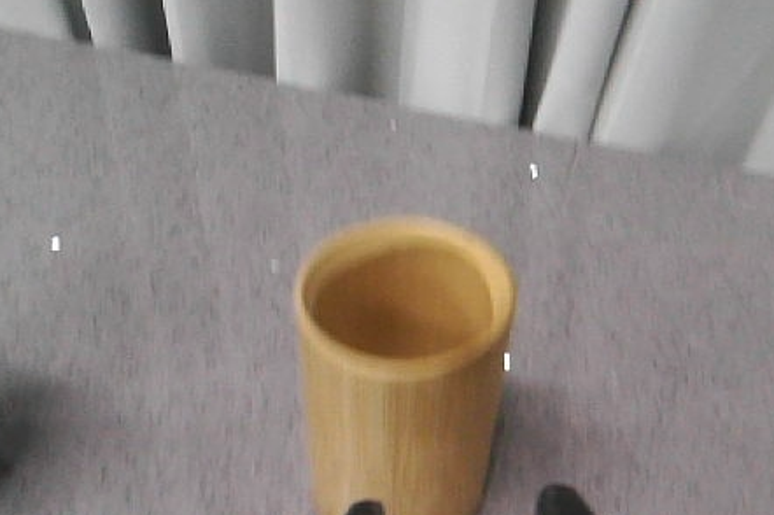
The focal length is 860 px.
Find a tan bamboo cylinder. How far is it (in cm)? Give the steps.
Position in the image: (405, 300)
Edge pixels: (301, 367), (500, 399)
Span in the image = sqrt((500 - 301)**2 + (399 - 367)**2) = 202 px
Physical span ~ 7.5 cm
Depth = focal length * physical span / span in the image = 860 * 7.5 / 202 = 31.9 cm
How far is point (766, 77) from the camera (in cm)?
60.1
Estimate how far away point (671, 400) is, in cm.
45.4
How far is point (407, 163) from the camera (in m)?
0.582
